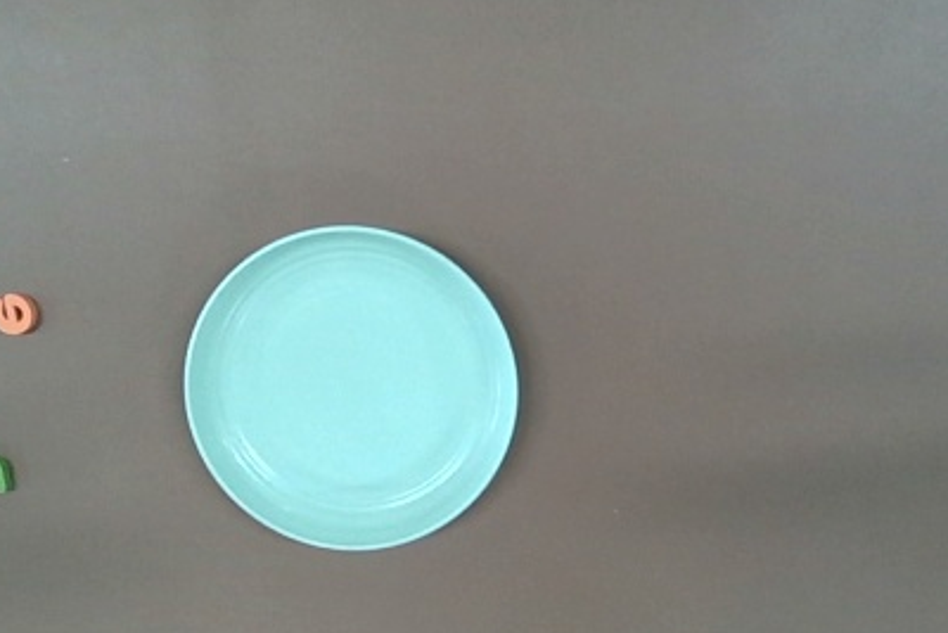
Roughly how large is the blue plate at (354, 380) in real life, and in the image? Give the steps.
True size ≈ 19.7 cm
Edge pixels: (186, 387), (515, 387)
Size in the image = 515 − 186 = 329 px
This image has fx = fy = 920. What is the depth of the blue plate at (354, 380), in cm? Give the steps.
Distance = focal length × true size ÷ size in the image = 920 × 19.7 ÷ 329 = 55.1 cm
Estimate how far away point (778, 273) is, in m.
0.541
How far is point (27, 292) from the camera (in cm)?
56.4
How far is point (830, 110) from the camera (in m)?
0.521
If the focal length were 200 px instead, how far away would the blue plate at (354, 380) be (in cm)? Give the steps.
Distance = focal length × true size ÷ size in the image = 200 × 19.7 ÷ 329 = 12.0 cm
